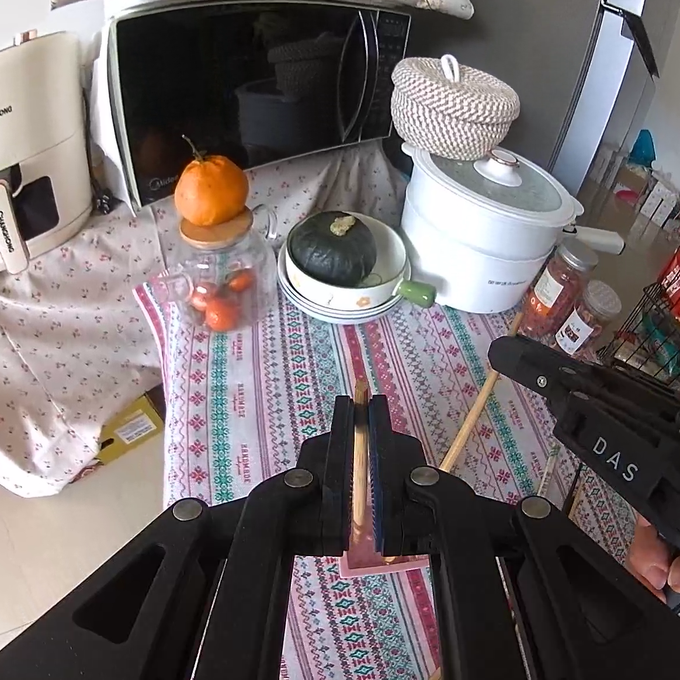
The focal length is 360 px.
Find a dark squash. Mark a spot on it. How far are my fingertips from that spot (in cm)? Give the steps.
Where the fingertips would meet: at (361, 408), depth ≈ 13.1 cm
Dark squash: at (332, 246), depth ≈ 40.4 cm
Ahead = object depth − fingertip depth = 40.4 − 13.1 = 27.3 cm
Right of the fingertips ≈ -3.4 cm
Down from the fingertips ≈ -11.3 cm
Distance = √(ahead² + right² + down²) = √(27.3² + (-3.4)² + (-11.3)²) = 29.7 cm
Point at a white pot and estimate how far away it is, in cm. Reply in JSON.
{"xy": [484, 225], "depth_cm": 38.5}
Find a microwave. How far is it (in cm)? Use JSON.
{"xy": [263, 77], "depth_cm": 38.6}
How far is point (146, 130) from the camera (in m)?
0.32
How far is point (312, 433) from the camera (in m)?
0.35
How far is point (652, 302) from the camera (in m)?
0.48
